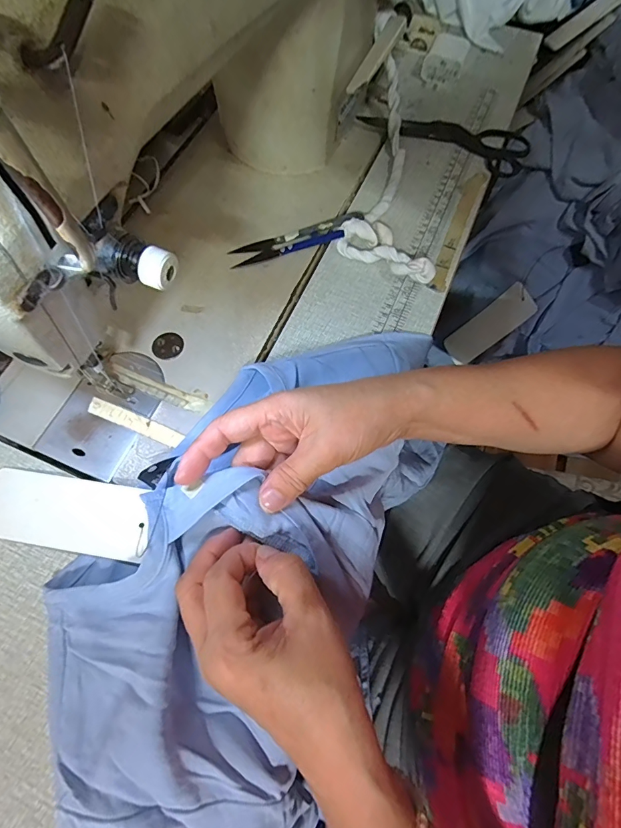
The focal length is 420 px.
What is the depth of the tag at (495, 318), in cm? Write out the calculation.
Edge pixels: (450, 357), (529, 295)
Physical span parallel to the image plane ≈ 12.8 cm
Apparent span = √((529 - 450)² + (357 - 295)²) = 100 px
Depth = focal length × physical span / apparent span = 420 × 12.8 / 100 = 53.8 cm
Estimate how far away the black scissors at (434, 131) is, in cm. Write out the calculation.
Edge pixels: (360, 116), (512, 176)
Physical span parallel to the image plane ≈ 16.9 cm
Apparent span = √((512 - 360)² + (176 - 116)²) = 163 px
Depth = focal length × physical span / apparent span = 420 × 16.9 / 163 = 43.5 cm
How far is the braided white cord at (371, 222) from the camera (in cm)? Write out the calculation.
Edge pixels: (388, 55), (432, 280)
Physical span parallel to the image plane ≈ 21.1 cm
Apparent span = √((432 - 388)² + (280 - 55)²) = 229 px
Depth = focal length × physical span / apparent span = 420 × 21.1 / 229 = 38.7 cm
